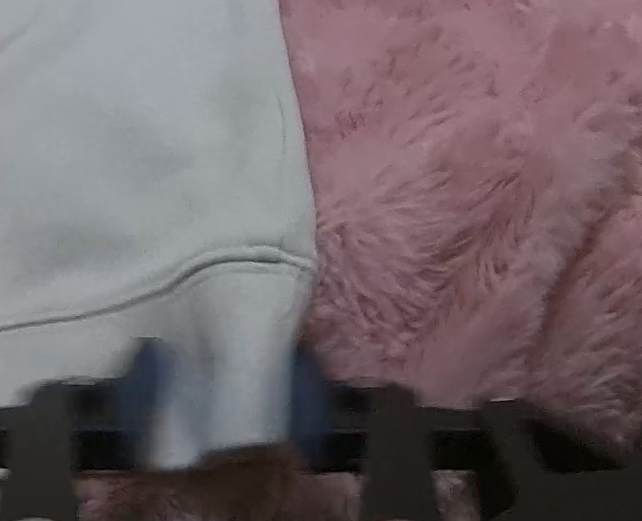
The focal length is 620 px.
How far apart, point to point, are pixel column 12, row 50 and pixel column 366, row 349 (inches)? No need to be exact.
8 in

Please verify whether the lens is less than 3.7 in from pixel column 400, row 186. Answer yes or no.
no

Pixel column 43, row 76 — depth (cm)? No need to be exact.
23 cm

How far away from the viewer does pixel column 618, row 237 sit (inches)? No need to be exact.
7 in

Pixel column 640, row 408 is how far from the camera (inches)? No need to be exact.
7 in

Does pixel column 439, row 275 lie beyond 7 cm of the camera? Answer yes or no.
yes

